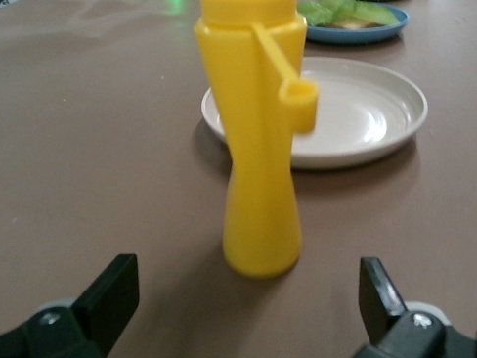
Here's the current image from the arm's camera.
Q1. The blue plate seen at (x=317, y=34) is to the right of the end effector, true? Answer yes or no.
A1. yes

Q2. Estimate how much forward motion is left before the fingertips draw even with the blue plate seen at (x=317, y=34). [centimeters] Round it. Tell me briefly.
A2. 40 centimeters forward.

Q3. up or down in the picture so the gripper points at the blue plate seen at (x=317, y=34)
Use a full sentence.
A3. Shift up, then it points at the blue plate seen at (x=317, y=34).

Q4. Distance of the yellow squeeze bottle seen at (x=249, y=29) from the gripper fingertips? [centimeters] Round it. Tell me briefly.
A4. My estimate: 10 centimeters.

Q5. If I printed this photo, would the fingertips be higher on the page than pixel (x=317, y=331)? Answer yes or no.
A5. Yes.

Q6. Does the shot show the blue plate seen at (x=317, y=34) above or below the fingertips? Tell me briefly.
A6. In the shot, the blue plate seen at (x=317, y=34) is above the fingertips.

